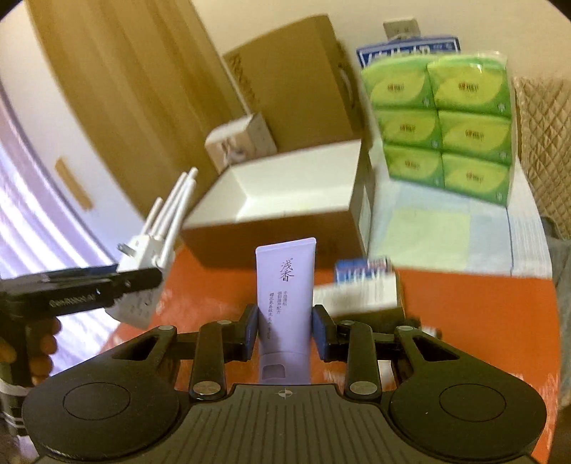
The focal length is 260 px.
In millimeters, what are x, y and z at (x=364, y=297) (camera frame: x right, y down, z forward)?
(93, 59, 298)

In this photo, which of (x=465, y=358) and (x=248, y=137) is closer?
(x=465, y=358)

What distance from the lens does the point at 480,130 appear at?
30.2 centimetres

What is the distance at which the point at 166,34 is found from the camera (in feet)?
1.690

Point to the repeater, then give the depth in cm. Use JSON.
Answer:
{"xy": [150, 250], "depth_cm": 21.7}

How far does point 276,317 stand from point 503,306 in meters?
0.313

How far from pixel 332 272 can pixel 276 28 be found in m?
0.670

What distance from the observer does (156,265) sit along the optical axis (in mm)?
216

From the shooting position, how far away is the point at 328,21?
44.2 centimetres

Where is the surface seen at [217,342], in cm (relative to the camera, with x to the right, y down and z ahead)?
(-2.1, 3.0, 8.0)

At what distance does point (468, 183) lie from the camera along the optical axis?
385 mm

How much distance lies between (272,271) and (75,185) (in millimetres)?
904

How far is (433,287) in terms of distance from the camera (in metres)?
0.323

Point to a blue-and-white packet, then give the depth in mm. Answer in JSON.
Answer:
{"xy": [352, 270], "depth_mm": 365}

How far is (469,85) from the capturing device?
0.266 metres

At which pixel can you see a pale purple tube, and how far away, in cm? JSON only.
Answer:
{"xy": [285, 286], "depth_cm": 13.3}

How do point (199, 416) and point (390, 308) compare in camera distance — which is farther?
point (390, 308)

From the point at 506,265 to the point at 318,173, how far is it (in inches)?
16.67

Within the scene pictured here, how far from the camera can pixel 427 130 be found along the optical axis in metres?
0.383

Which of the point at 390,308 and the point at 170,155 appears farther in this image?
the point at 170,155

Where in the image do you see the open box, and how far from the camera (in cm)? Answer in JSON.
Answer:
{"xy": [285, 199], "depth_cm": 62.7}
